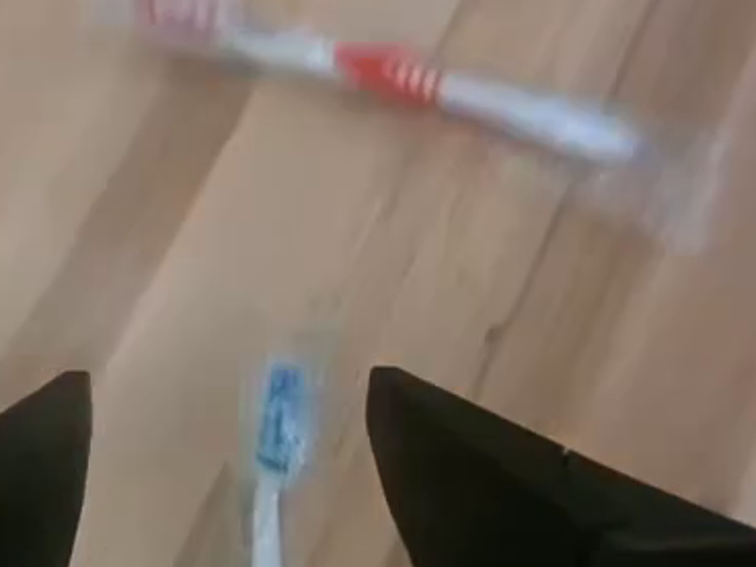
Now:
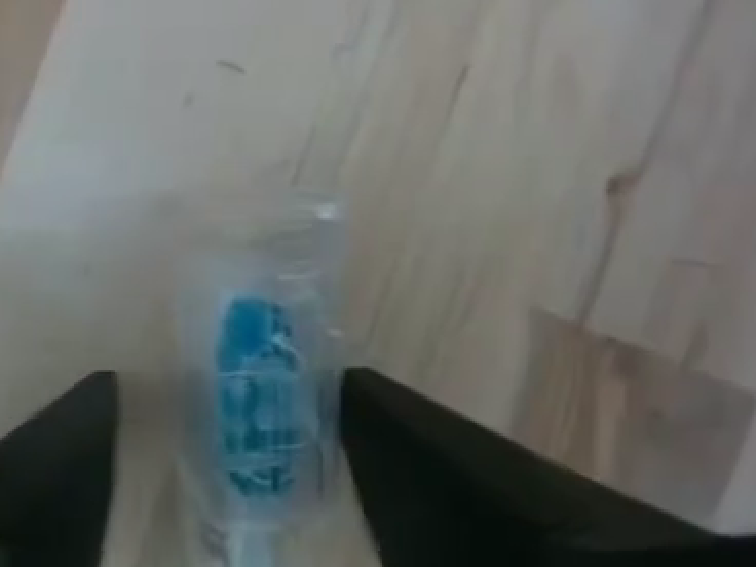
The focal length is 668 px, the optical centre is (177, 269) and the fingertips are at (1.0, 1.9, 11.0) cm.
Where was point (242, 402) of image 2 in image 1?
[273, 419]
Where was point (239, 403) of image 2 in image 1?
[271, 420]
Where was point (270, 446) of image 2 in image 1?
[285, 444]
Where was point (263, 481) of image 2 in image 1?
[279, 463]
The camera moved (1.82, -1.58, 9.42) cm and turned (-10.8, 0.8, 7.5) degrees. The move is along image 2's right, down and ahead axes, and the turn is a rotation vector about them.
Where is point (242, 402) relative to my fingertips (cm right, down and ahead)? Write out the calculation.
In image 1: (273, 419)
Lens distortion: small
With the camera's turn undone = (273, 419) rotated by (10.8, -0.8, -7.5) degrees = (272, 278)
Shift in y = 278 - 402 = -124 px
Pixels from centre = 278 - 269 = 9 px
Depth = (focal length * move down - pixels from centre * move ahead) / shift = (668 * (-1.58) - 9 * 9.42) / (-124) = (-1055.44 - 84.78) / (-124) = -1140.22 / (-124) = 9.2 cm
Right of the camera = (x - centre x) * depth / focal length = (242 - 177) * 9.2 / 668 = 0.9 cm
Down from the camera = (y - centre y) * depth / focal length = (402 - 269) * 9.2 / 668 = 1.8 cm
Offset = (right, down, depth) - fingertips = (0.9, 1.8, 9.2) - (1.0, 1.9, 11.0) = (-0.1, -0.1, -1.8) cm
Would closing now pinch that exact spot? yes
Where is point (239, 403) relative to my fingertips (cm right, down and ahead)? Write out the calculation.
In image 1: (271, 420)
Lens distortion: small
With the camera's turn undone = (271, 420) rotated by (10.8, -0.8, -7.5) degrees = (270, 279)
Shift in y = 279 - 403 = -124 px
Pixels from centre = 279 - 269 = 10 px
Depth = (focal length * move down - pixels from centre * move ahead) / shift = (668 * (-1.58) - 10 * 9.42) / (-124) = (-1055.44 - 94.2) / (-124) = -1149.64 / (-124) = 9.3 cm
Right of the camera = (x - centre x) * depth / focal length = (239 - 177) * 9.3 / 668 = 0.9 cm
Down from the camera = (y - centre y) * depth / focal length = (403 - 269) * 9.3 / 668 = 1.9 cm
Offset = (right, down, depth) - fingertips = (0.9, 1.9, 9.3) - (1.0, 1.9, 11.0) = (-0.1, 0.0, -1.7) cm
Would closing now pinch that exact spot? yes
